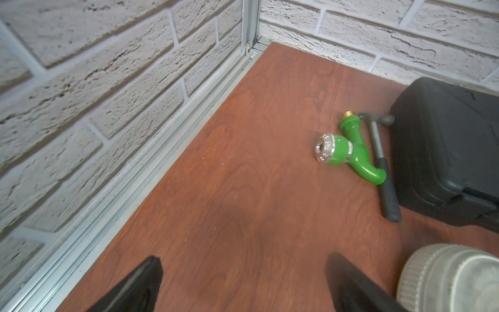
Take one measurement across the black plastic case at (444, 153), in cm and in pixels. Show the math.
Physical size ≈ 19.4 cm
Opposite edges: (444, 82), (444, 221)
Size in the image = 221 - 82 = 139 px
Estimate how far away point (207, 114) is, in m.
0.34
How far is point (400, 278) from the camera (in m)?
0.18
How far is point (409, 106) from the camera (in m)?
0.27
